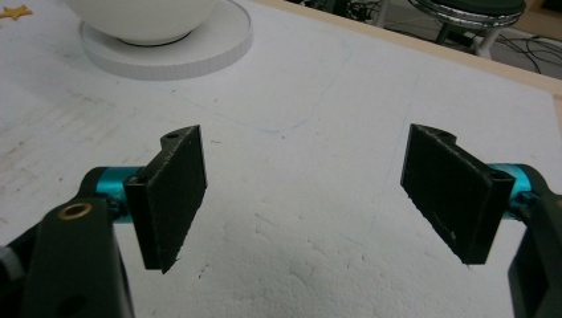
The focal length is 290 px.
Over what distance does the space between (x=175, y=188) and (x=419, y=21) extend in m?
2.219

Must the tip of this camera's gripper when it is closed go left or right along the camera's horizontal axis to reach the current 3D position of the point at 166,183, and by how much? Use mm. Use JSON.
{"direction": "left", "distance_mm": 42}

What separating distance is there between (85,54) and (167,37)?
0.278ft

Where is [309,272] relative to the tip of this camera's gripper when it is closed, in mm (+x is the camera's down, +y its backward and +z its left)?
(53, -39, -6)

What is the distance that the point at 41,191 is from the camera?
0.172 meters

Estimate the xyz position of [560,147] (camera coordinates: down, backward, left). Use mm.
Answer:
(-9, -227, -221)

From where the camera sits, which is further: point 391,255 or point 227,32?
point 227,32

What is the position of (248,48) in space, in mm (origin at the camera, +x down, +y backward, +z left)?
(-112, -292, 33)

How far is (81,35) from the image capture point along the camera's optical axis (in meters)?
0.267

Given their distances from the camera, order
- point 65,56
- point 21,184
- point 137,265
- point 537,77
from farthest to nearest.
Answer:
point 537,77 > point 65,56 > point 21,184 > point 137,265

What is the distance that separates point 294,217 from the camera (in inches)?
6.75

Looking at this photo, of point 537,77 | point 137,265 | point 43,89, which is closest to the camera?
point 137,265

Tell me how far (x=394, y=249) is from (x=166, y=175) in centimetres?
13.3

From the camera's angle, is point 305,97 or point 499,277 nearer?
point 499,277

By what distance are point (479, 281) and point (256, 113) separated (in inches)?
7.05

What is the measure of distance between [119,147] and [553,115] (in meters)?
0.358

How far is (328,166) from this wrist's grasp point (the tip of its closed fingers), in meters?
0.090

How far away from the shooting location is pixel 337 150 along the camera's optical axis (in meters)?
0.210

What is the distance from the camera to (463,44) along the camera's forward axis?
1.716m

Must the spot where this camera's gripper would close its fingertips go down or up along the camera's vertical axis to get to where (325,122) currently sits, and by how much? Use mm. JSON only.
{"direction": "up", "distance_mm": 35}

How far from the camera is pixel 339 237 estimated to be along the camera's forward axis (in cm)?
16.5

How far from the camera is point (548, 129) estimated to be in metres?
0.241

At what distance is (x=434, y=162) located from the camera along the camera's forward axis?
0.095 meters

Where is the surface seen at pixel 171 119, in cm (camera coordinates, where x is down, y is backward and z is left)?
(-2.9, -21.9, 8.3)

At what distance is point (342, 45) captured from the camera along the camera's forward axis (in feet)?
1.020

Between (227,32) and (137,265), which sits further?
(227,32)

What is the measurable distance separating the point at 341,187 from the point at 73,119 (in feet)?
0.657
